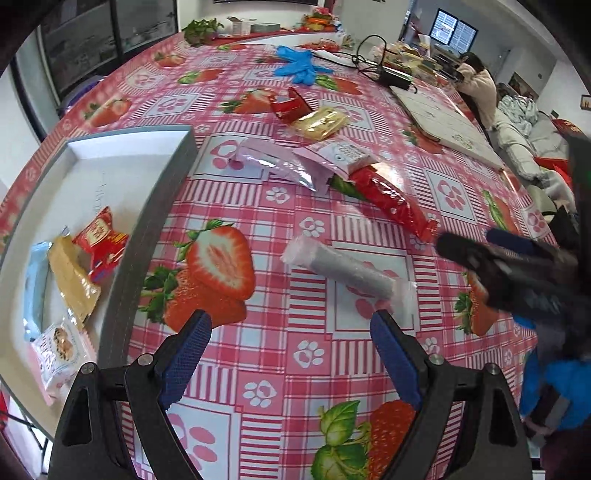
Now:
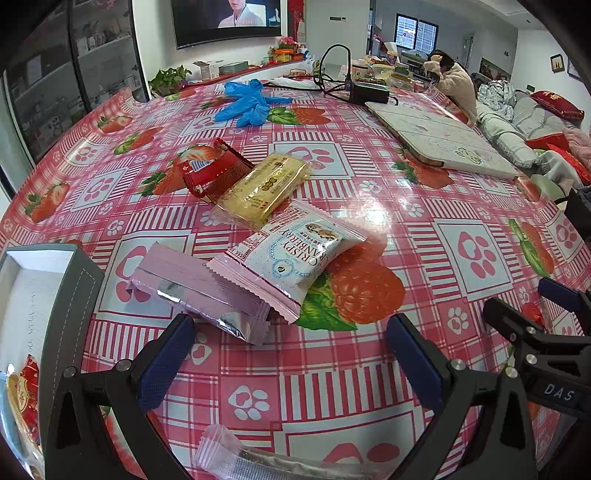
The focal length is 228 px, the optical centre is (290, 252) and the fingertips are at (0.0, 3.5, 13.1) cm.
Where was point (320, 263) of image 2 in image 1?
[358, 162]
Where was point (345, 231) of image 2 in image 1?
[370, 154]
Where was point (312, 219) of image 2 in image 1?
[352, 143]
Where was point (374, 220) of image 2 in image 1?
[386, 157]
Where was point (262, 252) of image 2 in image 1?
[328, 149]
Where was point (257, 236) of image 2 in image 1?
[323, 142]
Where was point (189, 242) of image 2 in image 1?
[270, 142]
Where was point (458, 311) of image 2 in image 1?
[434, 216]
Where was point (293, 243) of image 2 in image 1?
[344, 149]
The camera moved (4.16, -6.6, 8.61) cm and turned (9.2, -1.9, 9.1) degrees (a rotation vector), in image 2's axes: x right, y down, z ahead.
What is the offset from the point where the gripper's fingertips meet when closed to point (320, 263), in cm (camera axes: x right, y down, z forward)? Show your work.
In image 1: (358, 162)
Lens distortion: too large to triangulate
Estimated depth ≈ 11.2 cm
Right of the camera = (x - centre x) · depth / focal length = (320 - 290) · 11.2 / 228 = 1.5 cm
Down from the camera = (y - centre y) · depth / focal length = (263 - 252) · 11.2 / 228 = 0.5 cm
From the fingertips = (right, down, depth) - fingertips = (1.5, 0.5, 11.2) - (0.0, 3.5, 13.1) = (1.5, -3.0, -1.9) cm
Between the fingers? no
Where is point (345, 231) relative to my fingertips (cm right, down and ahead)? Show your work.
In image 1: (370, 154)
Lens distortion: too large to triangulate
Estimated depth ≈ 13.1 cm
Right of the camera = (x - centre x) · depth / focal length = (345 - 290) · 13.1 / 228 = 3.2 cm
Down from the camera = (y - centre y) · depth / focal length = (231 - 252) · 13.1 / 228 = -1.2 cm
From the fingertips = (right, down, depth) - fingertips = (3.2, -1.2, 13.1) - (0.0, 3.5, 13.1) = (3.2, -4.7, 0.0) cm
Between the fingers? no
